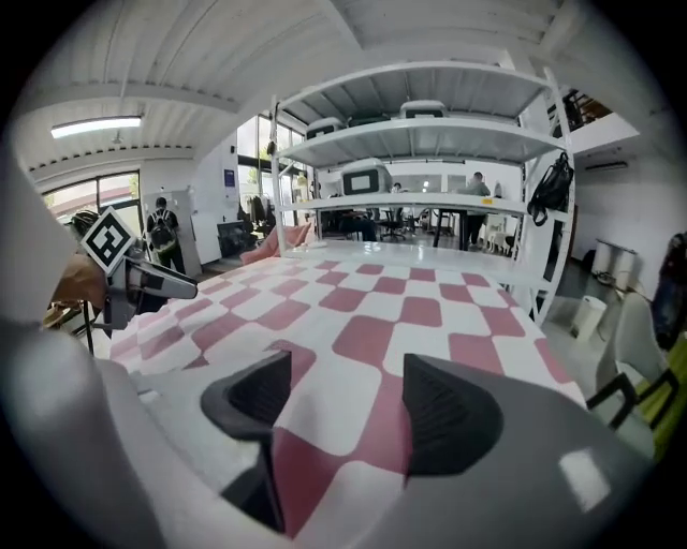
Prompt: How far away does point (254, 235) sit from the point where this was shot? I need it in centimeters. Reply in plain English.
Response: From where the picture was taken, point (254, 235) is about 421.9 cm away.

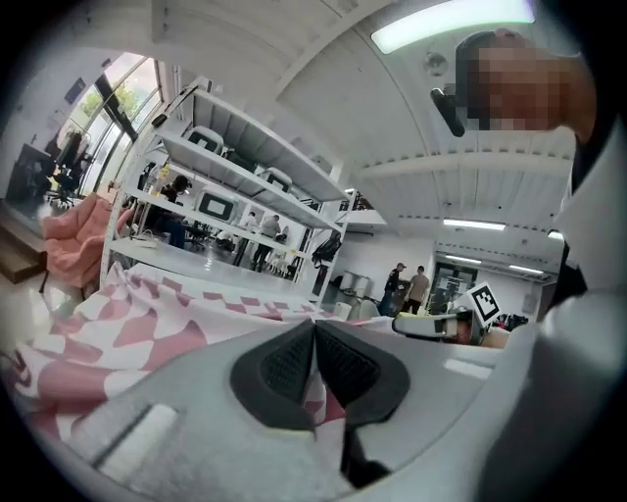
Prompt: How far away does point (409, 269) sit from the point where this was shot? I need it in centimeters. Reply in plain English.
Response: From where the picture was taken, point (409, 269) is about 441.5 cm away.

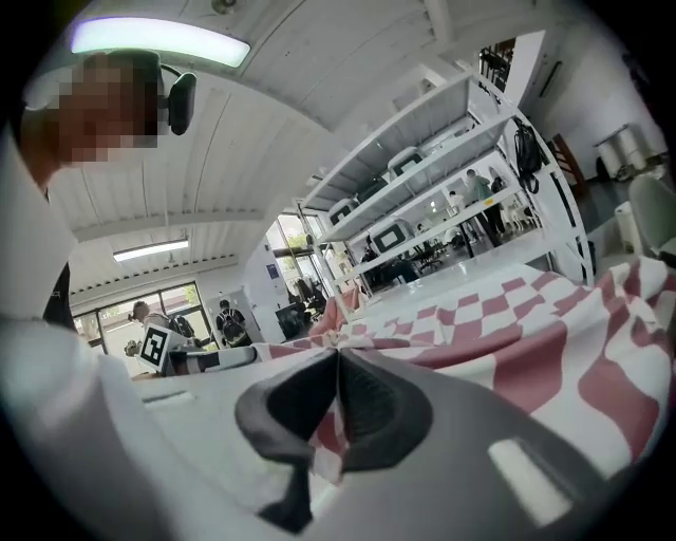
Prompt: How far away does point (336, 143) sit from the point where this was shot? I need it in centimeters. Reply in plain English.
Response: From where the picture was taken, point (336, 143) is about 185.4 cm away.

